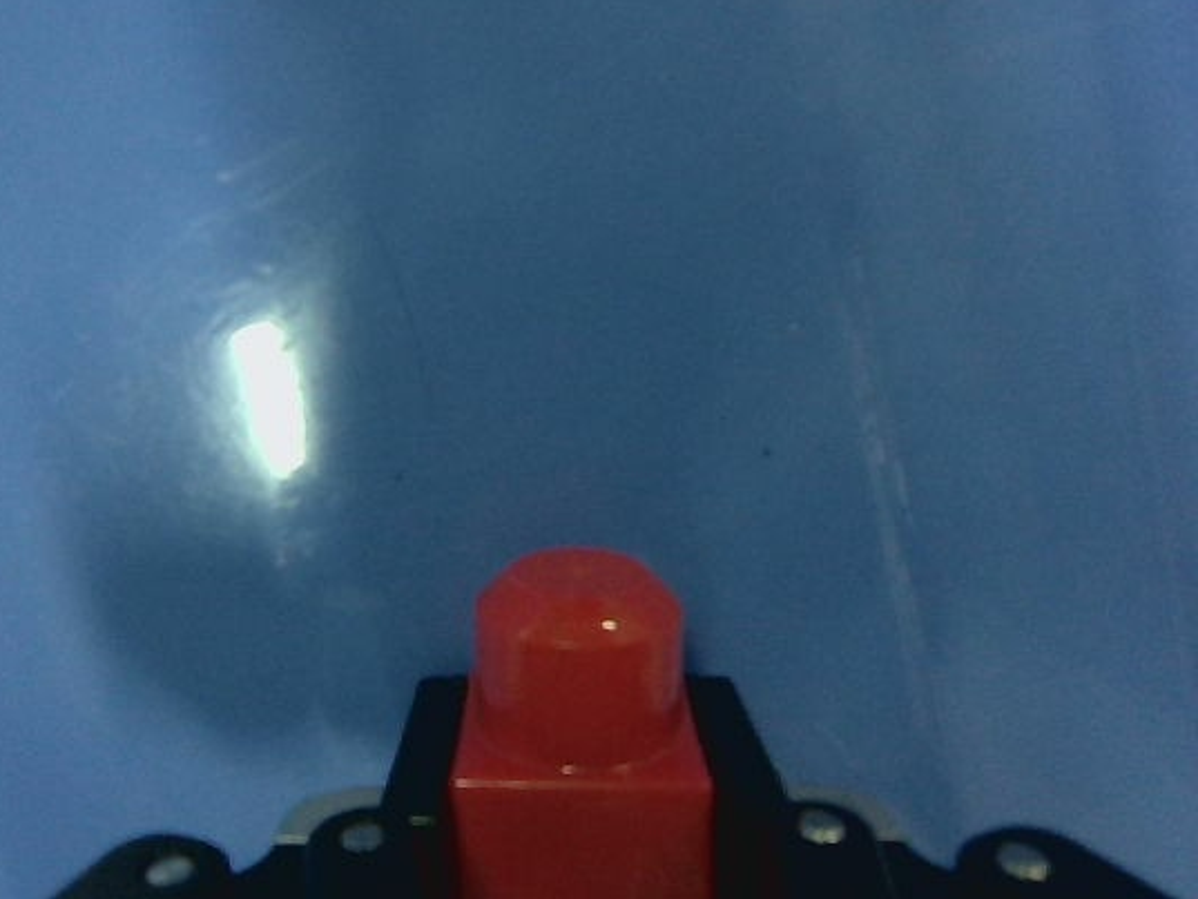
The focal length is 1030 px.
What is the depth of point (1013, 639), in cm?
16.2
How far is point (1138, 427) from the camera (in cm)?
15.8
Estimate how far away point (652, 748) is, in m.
0.124
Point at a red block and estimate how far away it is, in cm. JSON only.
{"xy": [581, 784], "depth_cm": 12.0}
